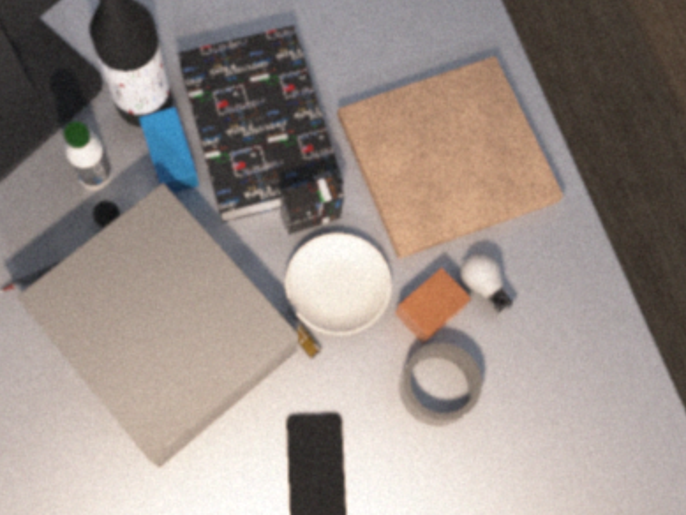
the bulb at (485, 279)–the book at (256, 120) distance = 36 centimetres
depth at the book at (256, 120) = 124 centimetres
farther one between the spot at pixel (545, 83) and the bulb at (485, 279) = the spot at pixel (545, 83)
camera-to-spot at pixel (82, 133) distance = 113 centimetres
the spot at pixel (473, 374) distance to camera = 115 centimetres
depth difference (the spot at pixel (395, 37) farther than the spot at pixel (173, 339)) = 24 centimetres
